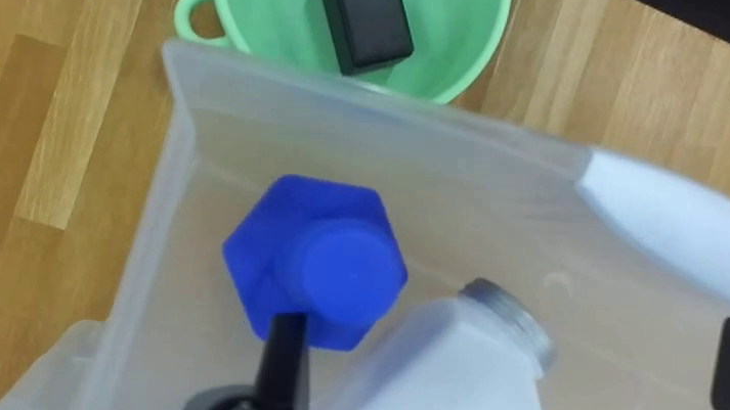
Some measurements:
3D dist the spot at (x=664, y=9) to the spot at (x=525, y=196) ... 1344mm
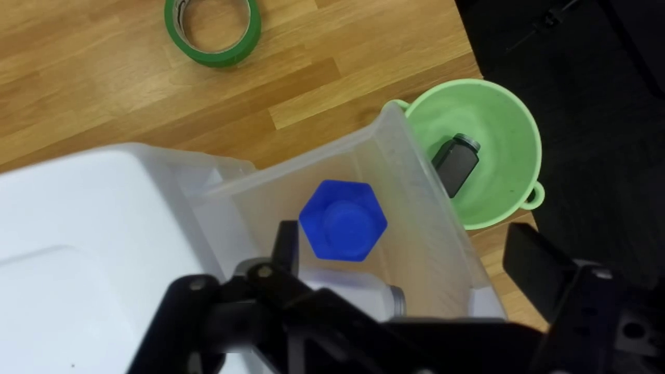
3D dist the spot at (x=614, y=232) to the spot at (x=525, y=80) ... 599mm
